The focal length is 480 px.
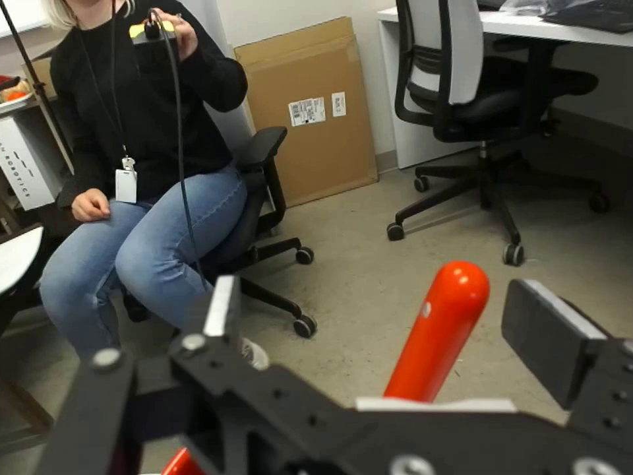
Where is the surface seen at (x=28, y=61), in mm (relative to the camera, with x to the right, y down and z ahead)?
(-984, -601, 1577)

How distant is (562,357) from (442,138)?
1553mm

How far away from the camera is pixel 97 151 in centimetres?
128.7

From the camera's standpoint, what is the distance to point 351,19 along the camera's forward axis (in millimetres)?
2105

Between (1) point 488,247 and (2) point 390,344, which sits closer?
(2) point 390,344

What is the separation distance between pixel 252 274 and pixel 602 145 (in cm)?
162.8

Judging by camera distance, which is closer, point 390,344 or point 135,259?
point 135,259

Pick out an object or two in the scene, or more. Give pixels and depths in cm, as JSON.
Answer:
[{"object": "person", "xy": [147, 125], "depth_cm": 117.3}]

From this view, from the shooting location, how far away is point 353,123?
7.477ft

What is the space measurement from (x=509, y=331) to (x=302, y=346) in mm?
1393

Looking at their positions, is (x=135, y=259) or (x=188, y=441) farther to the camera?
(x=135, y=259)

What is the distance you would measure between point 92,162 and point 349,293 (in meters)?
0.93

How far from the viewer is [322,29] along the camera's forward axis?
2.06 metres

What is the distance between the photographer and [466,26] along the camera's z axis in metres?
1.39

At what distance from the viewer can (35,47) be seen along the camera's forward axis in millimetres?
1939

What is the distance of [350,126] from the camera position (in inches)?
89.86

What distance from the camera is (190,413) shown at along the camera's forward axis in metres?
0.11

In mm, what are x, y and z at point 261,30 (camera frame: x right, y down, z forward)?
(-240, -894, 2077)
